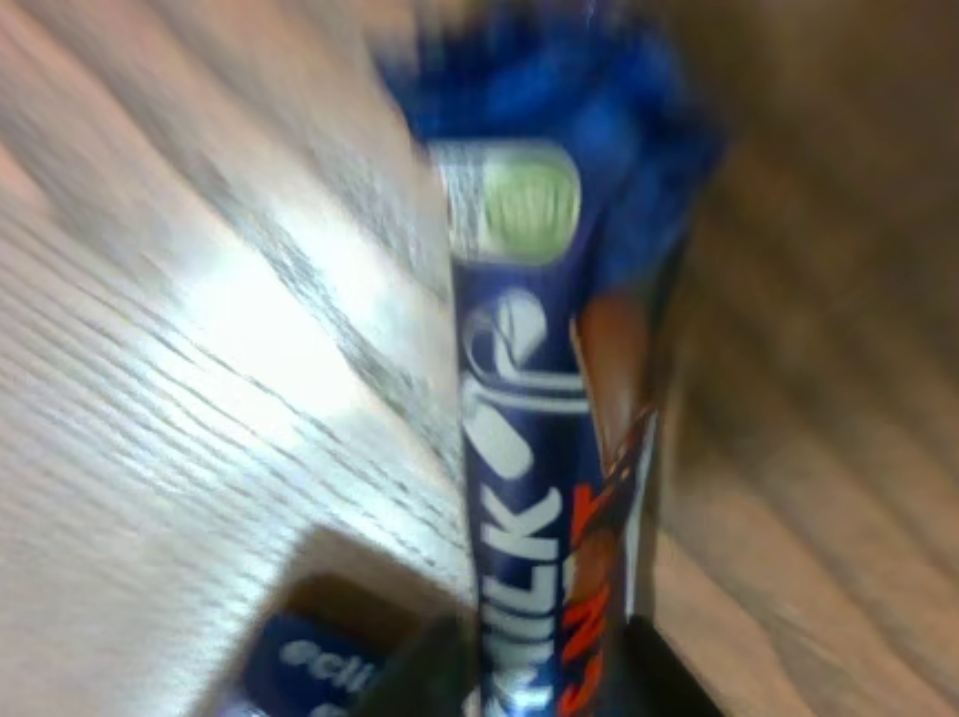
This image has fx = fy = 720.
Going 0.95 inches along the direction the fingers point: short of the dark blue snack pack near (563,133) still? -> no
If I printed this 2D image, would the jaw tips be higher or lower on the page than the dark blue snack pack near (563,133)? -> lower
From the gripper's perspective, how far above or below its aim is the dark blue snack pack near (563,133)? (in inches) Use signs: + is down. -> -2.5
